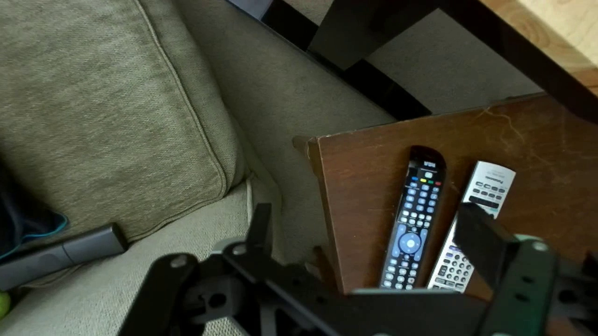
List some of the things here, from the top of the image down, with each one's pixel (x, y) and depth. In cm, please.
green fabric couch: [111, 110], 50.9 cm
silver remote control: [488, 185], 41.8 cm
black remote control: [418, 203], 41.1 cm
black cloth: [24, 218], 47.9 cm
dark gray plastic device: [107, 240], 54.0 cm
green ball: [5, 299], 53.9 cm

